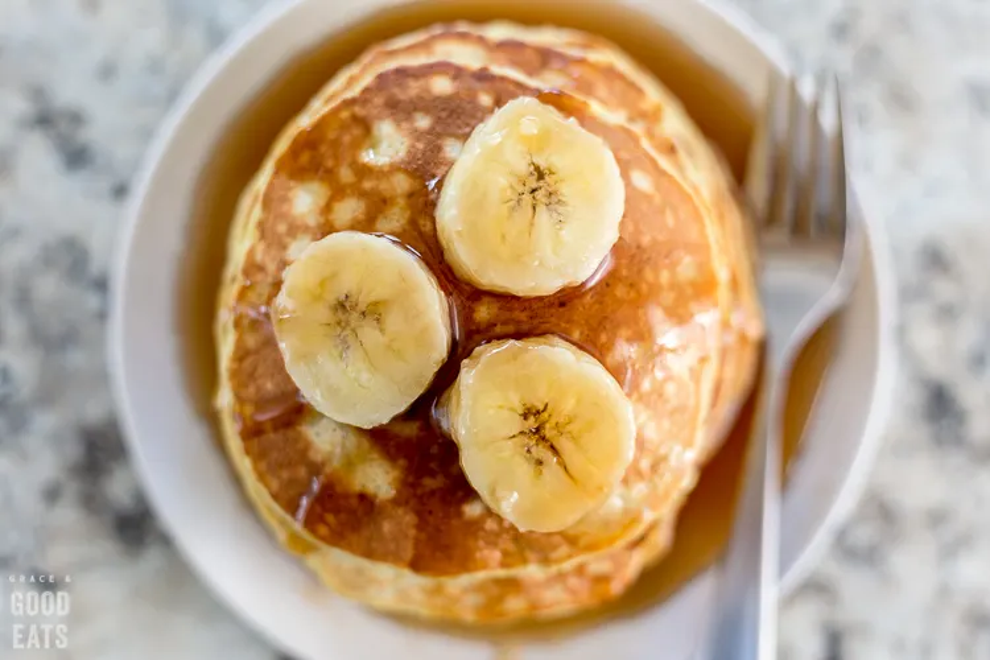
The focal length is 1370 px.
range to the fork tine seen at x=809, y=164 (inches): 10.7
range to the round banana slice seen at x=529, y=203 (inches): 9.0
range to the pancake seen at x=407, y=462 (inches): 9.9
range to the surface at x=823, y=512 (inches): 11.0
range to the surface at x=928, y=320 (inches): 12.3
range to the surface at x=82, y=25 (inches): 12.4
